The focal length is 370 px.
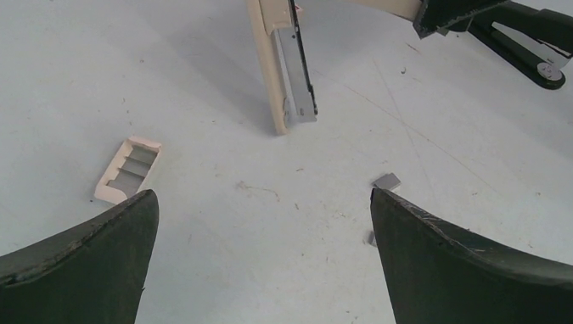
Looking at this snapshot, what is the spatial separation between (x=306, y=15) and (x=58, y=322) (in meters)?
0.449

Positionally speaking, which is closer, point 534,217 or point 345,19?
point 534,217

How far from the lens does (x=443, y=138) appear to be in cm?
37.7

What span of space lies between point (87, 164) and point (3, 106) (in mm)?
115

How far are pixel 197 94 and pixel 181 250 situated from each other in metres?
0.165

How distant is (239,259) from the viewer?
0.287 meters

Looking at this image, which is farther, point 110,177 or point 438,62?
point 438,62

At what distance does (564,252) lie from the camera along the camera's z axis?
0.325 metres

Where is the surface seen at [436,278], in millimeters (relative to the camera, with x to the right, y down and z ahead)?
(38, 30, 95)

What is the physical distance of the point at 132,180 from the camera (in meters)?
0.310

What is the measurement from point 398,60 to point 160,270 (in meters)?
0.345

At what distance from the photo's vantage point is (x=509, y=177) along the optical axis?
361mm

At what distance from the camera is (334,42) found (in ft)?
1.438

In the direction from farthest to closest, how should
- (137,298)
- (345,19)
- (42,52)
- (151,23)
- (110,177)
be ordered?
(345,19) > (151,23) > (42,52) > (110,177) > (137,298)

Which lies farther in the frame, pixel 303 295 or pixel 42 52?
pixel 42 52

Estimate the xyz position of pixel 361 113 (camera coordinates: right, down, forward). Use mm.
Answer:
(77, -51, 383)

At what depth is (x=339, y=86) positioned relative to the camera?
400 millimetres

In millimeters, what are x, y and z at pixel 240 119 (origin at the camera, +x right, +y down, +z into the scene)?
(-46, -43, 361)

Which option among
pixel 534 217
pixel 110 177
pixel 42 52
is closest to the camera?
pixel 110 177

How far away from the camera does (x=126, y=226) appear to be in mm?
113

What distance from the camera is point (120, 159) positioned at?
0.317 meters

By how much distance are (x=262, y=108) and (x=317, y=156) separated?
76 millimetres

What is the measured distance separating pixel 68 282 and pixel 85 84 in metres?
0.341
